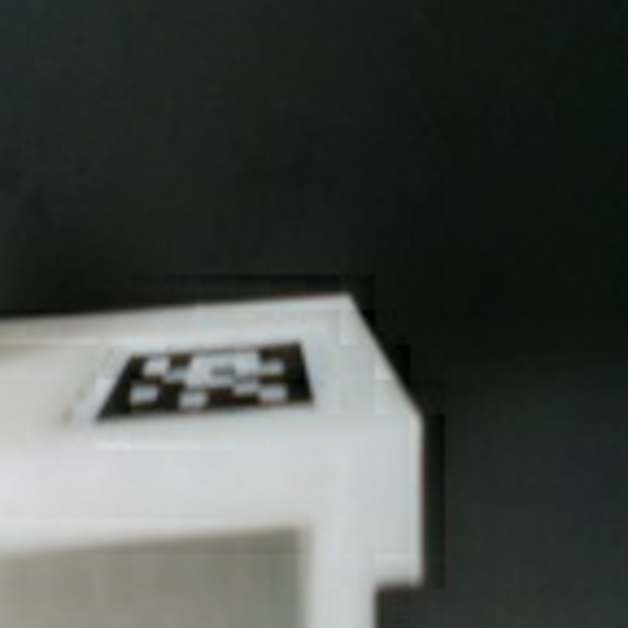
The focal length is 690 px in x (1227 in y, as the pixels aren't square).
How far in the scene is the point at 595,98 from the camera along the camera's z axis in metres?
0.10

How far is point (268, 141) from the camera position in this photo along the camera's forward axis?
0.313 ft

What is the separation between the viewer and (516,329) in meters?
0.10

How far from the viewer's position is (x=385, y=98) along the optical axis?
0.312 feet

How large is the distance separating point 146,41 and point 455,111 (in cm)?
4.2

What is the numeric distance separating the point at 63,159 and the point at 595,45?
73 millimetres

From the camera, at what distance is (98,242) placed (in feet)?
0.32

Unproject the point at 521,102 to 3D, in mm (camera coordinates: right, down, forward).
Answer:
(28, -16, 95)

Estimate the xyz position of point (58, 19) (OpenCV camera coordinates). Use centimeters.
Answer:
(-3.5, -2.3, 9.3)

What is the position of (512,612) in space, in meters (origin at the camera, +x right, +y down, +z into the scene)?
(0.029, 0.025, 0.103)

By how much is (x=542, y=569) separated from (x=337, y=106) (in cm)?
4.8

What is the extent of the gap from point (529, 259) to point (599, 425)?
1.7 cm

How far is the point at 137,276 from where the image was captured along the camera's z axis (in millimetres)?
97

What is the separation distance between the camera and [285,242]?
97 millimetres

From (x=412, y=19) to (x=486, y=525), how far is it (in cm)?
4.2

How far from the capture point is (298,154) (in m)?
0.10

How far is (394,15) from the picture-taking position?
0.308 ft
